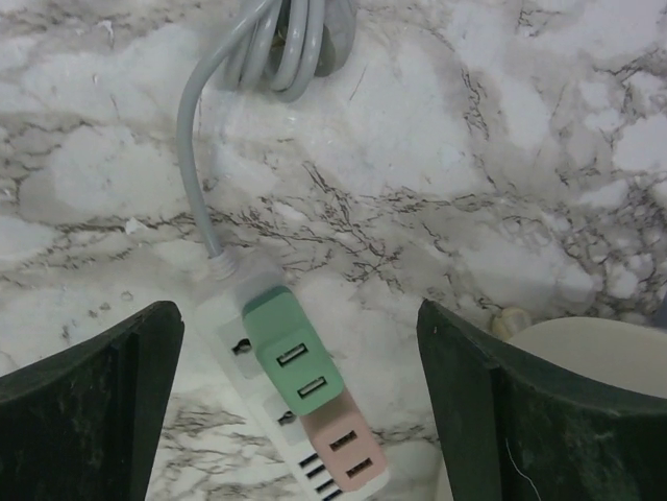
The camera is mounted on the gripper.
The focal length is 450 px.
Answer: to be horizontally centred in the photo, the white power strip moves right.
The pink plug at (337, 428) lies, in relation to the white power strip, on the right side of it in the image.
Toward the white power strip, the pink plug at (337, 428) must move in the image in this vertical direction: up.
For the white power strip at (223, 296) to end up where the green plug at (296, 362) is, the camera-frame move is 3.7 cm to the right, 2.3 cm down and 4.0 cm back.
